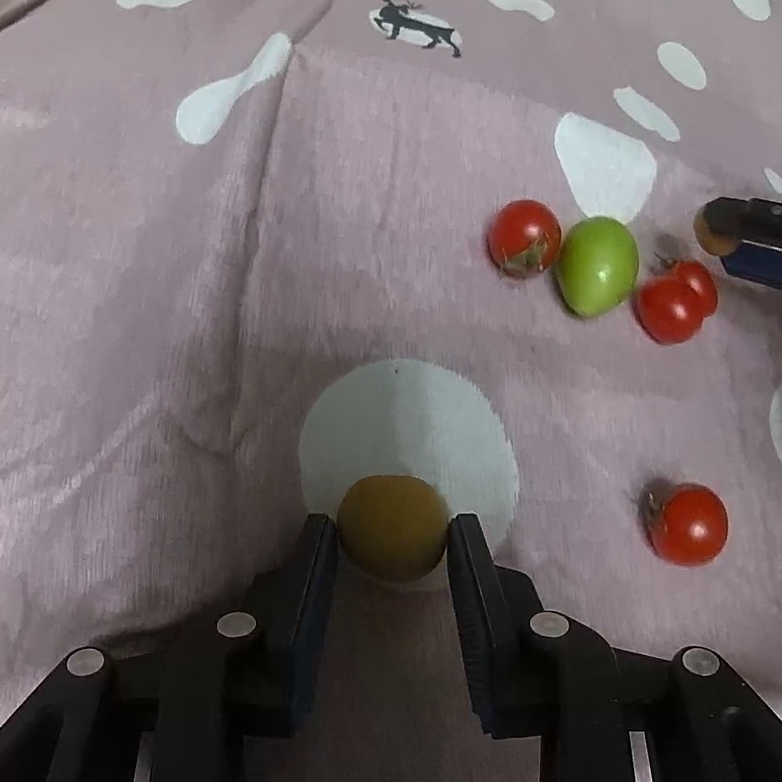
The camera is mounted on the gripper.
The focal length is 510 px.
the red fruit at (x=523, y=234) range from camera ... 174 mm
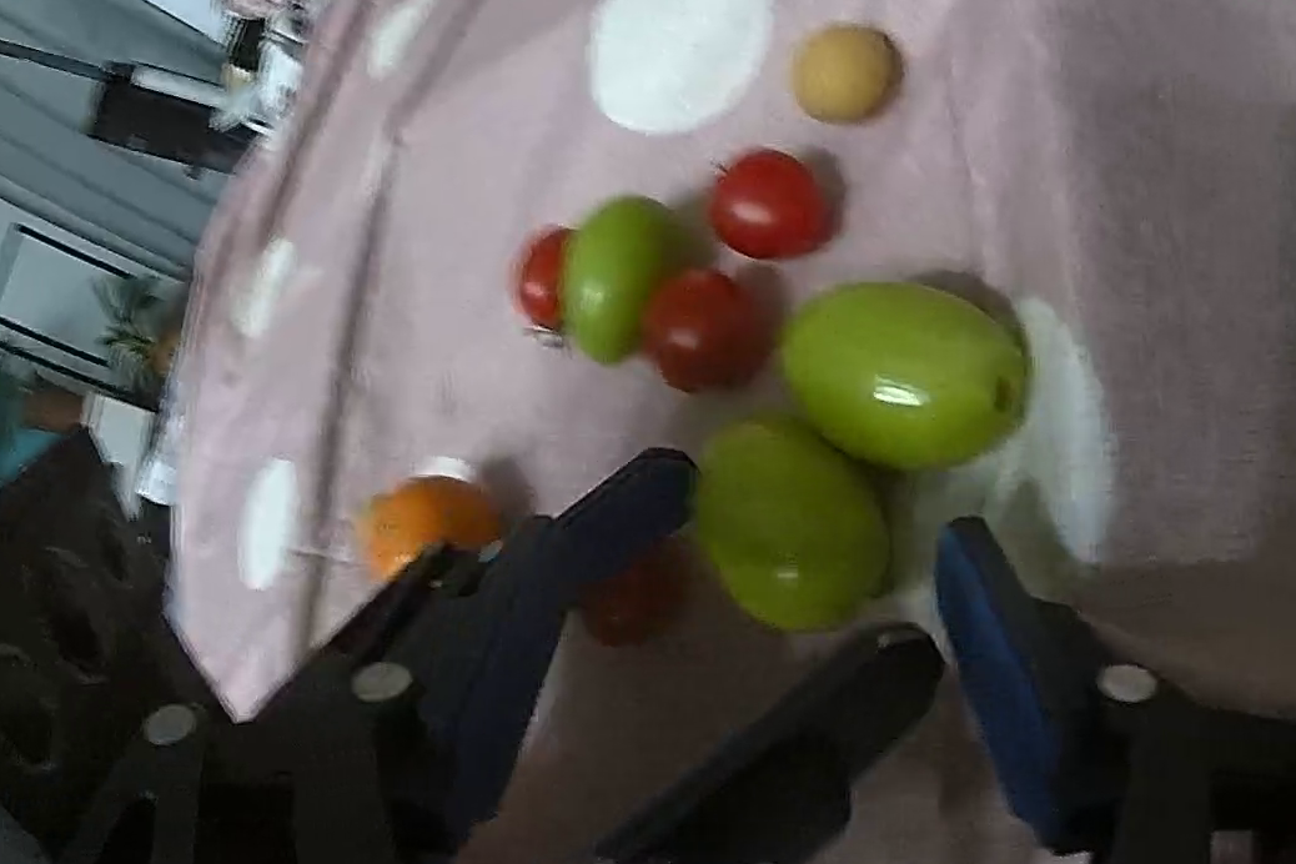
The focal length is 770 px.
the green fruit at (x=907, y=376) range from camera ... 129 mm
